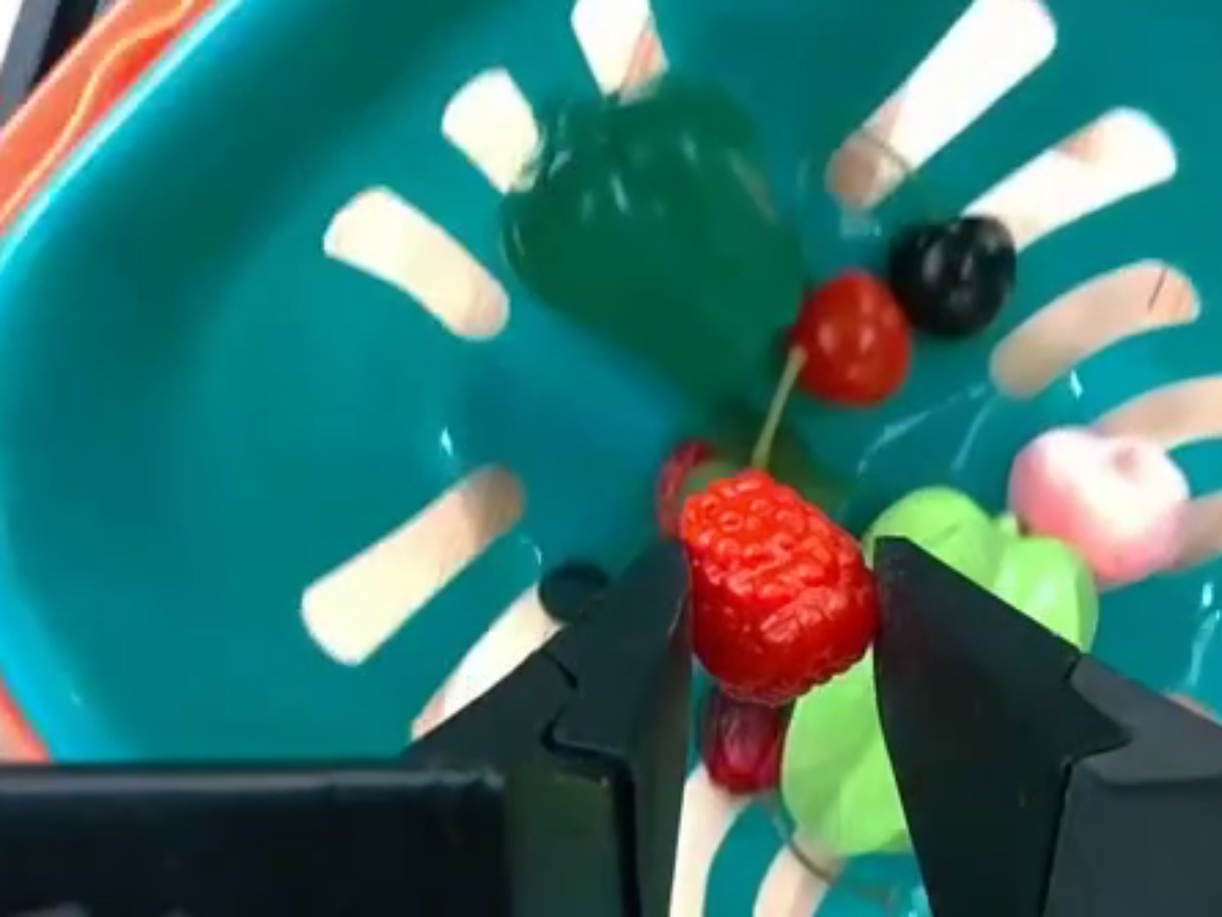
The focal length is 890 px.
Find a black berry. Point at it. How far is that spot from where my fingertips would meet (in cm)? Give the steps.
Where the fingertips would meet: at (797, 585), depth ≈ 11.0 cm
Black berry: at (951, 270), depth ≈ 16.8 cm
Ahead = object depth - fingertip depth = 16.8 - 11.0 = 5.8 cm
Right of the fingertips ≈ 3.5 cm
Down from the fingertips ≈ -4.9 cm
Total distance = sqrt(ahead^2 + right^2 + down^2) = sqrt(5.8^2 + 3.5^2 + (-4.9)^2) = 8.4 cm
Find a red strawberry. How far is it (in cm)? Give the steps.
Location: (778, 583)
Edge pixels: (766, 476), (794, 697)
Apparent size = sqrt((794 - 766)^2 + (697 - 476)^2) = 223 px
Physical size ≈ 2.7 cm
Distance from the camera = focal length * physical size / apparent size = 890 * 2.7 / 223 = 10.8 cm
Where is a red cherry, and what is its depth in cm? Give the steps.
Location: (852, 336)
Edge pixels: (852, 270), (852, 404)
Apparent size = 404 - 270 = 134 px
Physical size ≈ 2.6 cm
Distance from the camera = focal length * physical size / apparent size = 890 * 2.6 / 134 = 17.3 cm
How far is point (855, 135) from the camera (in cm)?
17.9
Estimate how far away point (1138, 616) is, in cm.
19.2
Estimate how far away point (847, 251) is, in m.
0.18
